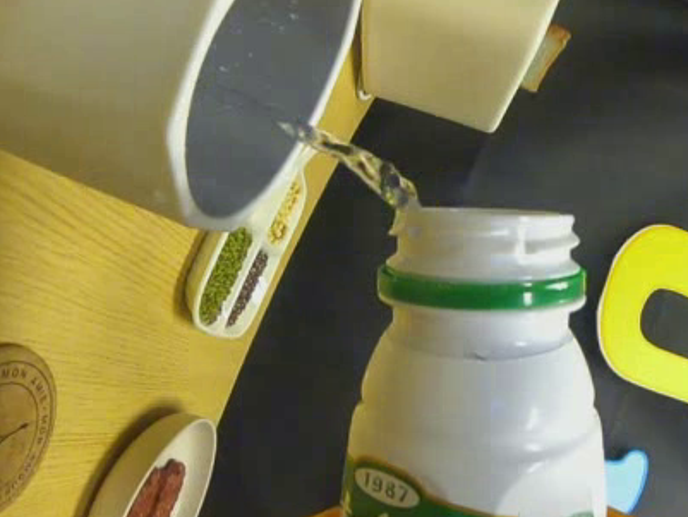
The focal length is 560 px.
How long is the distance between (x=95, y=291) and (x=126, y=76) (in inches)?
7.85

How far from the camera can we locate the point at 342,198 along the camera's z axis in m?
0.74

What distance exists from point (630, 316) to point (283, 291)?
1.583 ft

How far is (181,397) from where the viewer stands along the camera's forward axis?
409 mm

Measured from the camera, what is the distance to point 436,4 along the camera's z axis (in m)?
0.39

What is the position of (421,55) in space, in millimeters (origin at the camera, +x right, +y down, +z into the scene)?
(59, -204, 461)

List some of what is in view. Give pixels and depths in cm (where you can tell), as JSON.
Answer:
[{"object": "cream toaster", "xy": [464, 21], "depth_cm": 40.0}, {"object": "thin clear stream", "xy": [357, 158]}]

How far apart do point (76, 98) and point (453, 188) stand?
70.2cm

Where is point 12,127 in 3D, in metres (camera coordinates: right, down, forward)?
(-0.063, -0.028, 0.089)

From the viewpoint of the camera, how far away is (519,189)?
0.75 m

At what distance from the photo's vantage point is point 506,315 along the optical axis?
0.09 m

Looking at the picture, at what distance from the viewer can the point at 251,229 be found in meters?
0.38

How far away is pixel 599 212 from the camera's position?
2.419 feet

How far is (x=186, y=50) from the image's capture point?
0.236ft

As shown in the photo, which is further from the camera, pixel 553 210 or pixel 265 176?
pixel 553 210

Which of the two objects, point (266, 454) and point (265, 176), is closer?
point (265, 176)

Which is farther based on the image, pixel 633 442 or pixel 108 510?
pixel 633 442

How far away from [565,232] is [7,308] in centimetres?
19.3
